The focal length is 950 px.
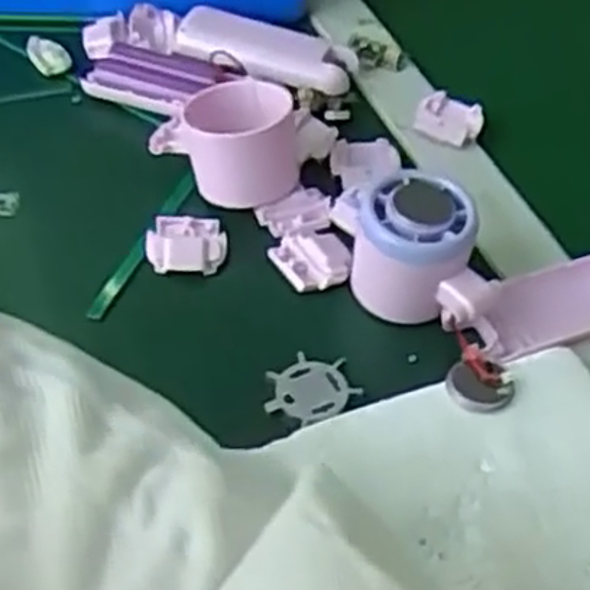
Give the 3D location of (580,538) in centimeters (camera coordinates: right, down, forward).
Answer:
(11.8, 10.0, 37.9)

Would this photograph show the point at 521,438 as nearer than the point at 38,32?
Yes

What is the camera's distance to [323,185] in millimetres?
519

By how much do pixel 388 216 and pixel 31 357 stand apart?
21.0 centimetres

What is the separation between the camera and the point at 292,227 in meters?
0.496

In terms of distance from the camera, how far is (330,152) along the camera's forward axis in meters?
0.536

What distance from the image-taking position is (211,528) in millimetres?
240

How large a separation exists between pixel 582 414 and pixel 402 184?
137mm

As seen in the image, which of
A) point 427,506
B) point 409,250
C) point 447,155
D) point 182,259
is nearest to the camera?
point 427,506

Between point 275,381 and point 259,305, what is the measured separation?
49 mm

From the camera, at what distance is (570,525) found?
1.256 feet

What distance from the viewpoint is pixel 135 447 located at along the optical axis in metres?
0.257

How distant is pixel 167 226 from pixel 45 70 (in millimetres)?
145

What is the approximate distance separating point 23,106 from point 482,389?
0.996 ft

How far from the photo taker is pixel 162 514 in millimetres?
243

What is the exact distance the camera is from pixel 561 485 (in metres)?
0.395

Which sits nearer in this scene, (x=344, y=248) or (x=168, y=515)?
(x=168, y=515)

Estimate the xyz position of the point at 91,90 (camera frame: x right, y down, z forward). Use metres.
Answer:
(-0.113, -0.113, 0.551)

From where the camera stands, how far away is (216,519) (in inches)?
9.52

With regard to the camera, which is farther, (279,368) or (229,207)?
(229,207)

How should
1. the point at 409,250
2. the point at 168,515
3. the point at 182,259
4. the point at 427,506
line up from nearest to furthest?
the point at 168,515 < the point at 427,506 < the point at 409,250 < the point at 182,259

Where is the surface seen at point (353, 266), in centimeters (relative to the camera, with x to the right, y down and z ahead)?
(3.0, -1.4, 48.1)
